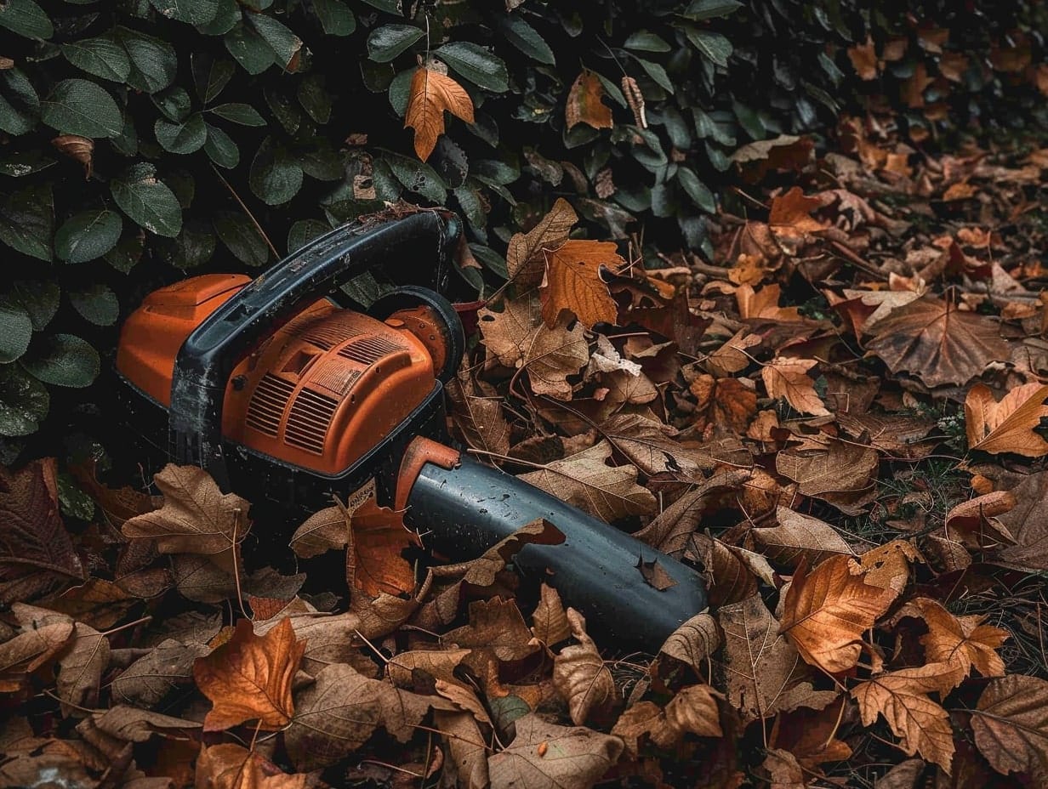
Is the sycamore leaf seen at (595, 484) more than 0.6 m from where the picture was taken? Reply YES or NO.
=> YES
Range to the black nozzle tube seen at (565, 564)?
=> Approximately 1.22 m.
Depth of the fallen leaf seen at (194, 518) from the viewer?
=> 1.21 m or so.
